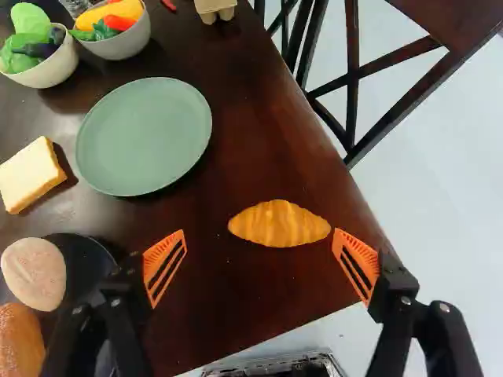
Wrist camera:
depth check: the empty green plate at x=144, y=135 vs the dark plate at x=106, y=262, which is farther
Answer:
empty green plate
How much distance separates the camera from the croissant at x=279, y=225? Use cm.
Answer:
24.4
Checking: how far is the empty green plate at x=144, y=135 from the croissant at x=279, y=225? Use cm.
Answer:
29.8
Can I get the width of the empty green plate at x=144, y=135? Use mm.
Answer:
256
